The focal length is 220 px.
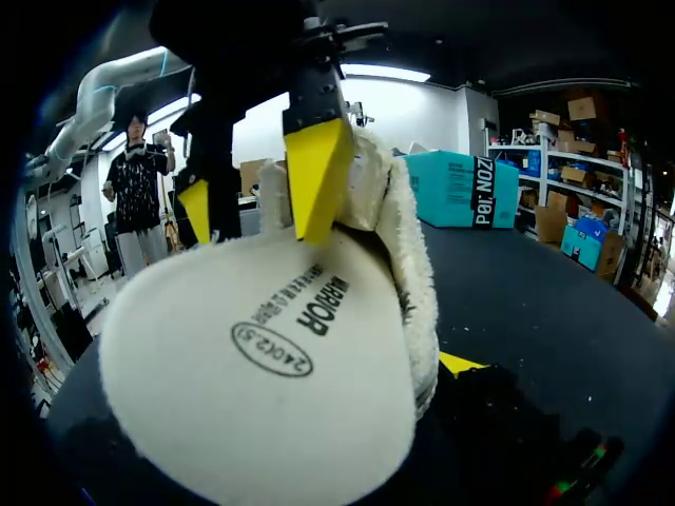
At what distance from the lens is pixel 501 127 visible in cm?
271.8

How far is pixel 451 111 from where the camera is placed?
9.537 feet

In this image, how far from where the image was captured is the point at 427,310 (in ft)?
0.256

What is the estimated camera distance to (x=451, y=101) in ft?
9.264

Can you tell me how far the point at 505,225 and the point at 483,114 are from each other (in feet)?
13.525

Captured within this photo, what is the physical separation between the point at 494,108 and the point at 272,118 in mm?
3920

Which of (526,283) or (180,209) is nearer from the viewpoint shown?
(526,283)

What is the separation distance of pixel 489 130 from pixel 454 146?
0.813 m

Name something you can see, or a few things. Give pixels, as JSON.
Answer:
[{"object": "insole", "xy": [264, 369]}]

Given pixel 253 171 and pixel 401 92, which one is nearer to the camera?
pixel 253 171

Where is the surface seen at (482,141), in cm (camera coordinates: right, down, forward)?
(234.9, -229.0, 297.1)

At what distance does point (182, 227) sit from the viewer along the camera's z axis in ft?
5.901

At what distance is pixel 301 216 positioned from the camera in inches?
2.67

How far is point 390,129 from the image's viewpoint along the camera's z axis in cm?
296.4

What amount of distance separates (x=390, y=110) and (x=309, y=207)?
3800 millimetres

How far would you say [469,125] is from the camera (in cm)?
283.8

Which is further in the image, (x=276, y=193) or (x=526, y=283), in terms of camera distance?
(x=526, y=283)

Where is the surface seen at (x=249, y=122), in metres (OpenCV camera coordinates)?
(-1.485, -2.145, 2.465)
